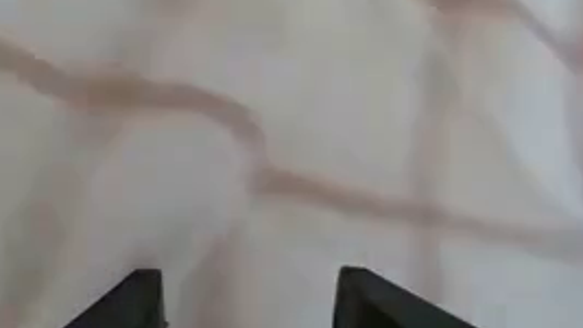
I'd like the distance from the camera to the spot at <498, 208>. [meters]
I'd say 0.205 m.
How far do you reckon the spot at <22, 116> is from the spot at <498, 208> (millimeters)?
Somewhere around 130 mm.
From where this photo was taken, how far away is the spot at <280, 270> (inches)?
6.7 in or so.
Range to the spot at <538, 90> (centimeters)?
Close to 22.1 cm.
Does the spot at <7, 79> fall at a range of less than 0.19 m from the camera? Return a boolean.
True
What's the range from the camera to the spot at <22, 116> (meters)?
I'd estimate 0.144 m.
